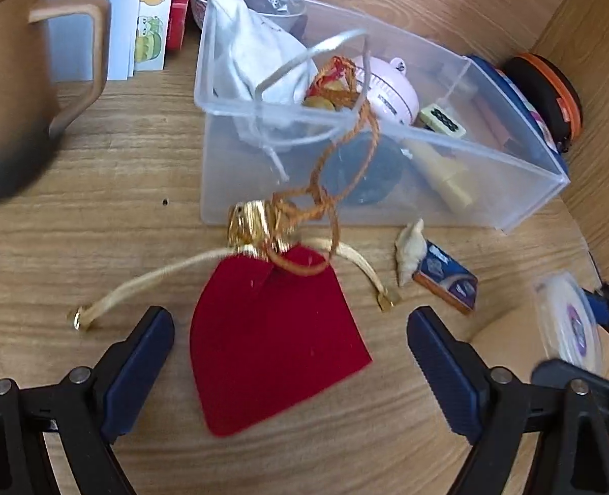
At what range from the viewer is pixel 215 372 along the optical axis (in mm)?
108

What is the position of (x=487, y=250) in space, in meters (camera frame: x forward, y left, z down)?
(0.214, -0.143, 0.005)

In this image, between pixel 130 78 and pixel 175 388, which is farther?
pixel 130 78

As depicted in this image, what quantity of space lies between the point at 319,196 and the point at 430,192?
0.234ft

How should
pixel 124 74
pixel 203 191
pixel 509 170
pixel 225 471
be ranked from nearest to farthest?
1. pixel 225 471
2. pixel 203 191
3. pixel 509 170
4. pixel 124 74

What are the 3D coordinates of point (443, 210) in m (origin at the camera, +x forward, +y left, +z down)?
(0.183, -0.088, -0.022)

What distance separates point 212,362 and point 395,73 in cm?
18.5

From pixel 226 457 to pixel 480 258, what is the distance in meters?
0.20

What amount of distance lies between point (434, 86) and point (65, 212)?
1.077ft

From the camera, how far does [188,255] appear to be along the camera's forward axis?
13.5cm

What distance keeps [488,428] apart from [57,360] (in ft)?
0.47

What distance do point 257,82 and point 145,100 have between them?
101 millimetres

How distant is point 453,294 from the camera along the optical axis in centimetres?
16.8

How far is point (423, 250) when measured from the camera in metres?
0.17

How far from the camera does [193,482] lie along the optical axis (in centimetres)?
8.8

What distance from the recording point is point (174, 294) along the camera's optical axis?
12.4cm

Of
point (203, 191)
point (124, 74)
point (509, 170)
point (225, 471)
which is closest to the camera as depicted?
point (225, 471)

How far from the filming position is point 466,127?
269mm

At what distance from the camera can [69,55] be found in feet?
0.47

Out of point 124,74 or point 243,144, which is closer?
point 243,144

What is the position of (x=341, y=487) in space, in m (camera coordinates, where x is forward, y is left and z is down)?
(0.103, -0.017, 0.102)

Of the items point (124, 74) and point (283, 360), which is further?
point (124, 74)

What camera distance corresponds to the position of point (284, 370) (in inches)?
4.70
